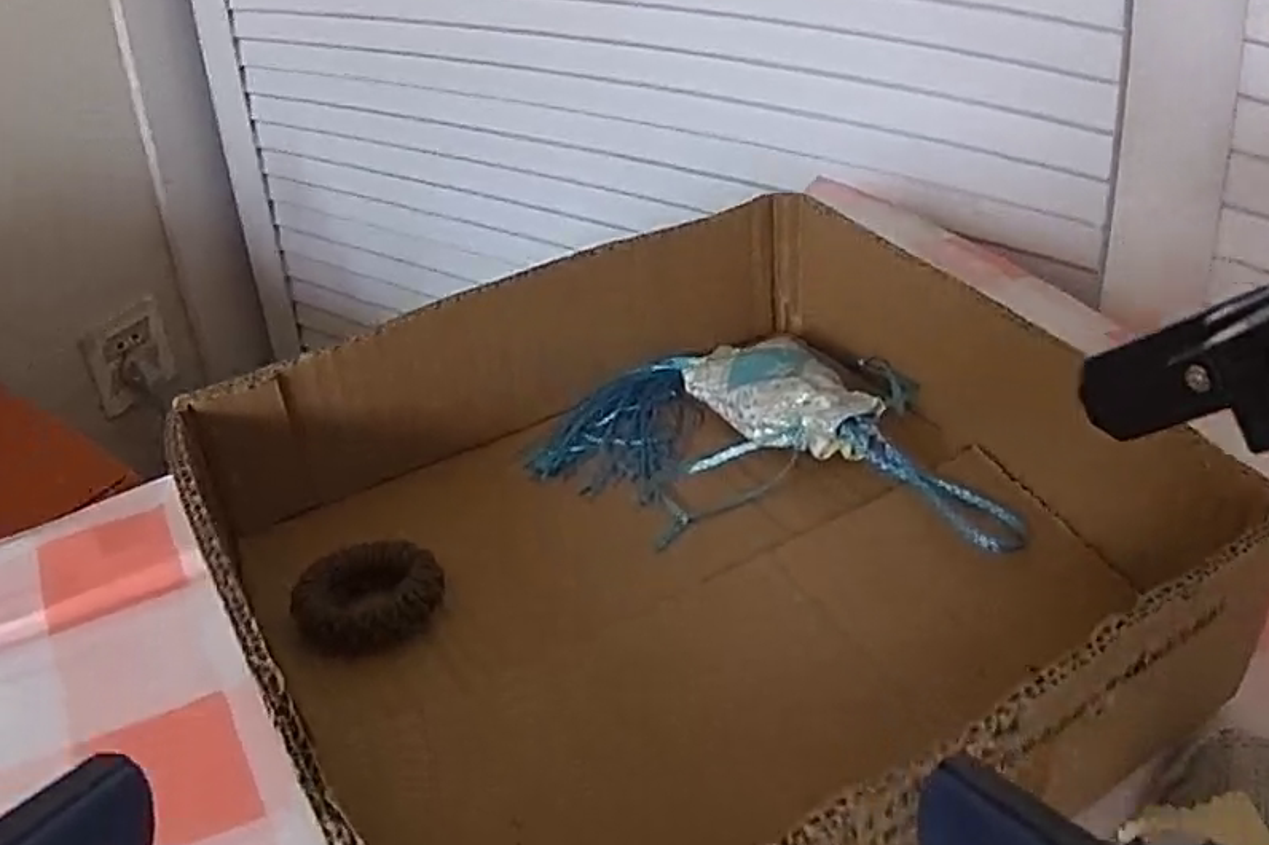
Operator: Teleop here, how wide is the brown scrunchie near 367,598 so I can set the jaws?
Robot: about 4.7 cm
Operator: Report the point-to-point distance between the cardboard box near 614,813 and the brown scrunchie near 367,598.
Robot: about 10.6 cm
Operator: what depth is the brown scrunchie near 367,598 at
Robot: about 36.0 cm
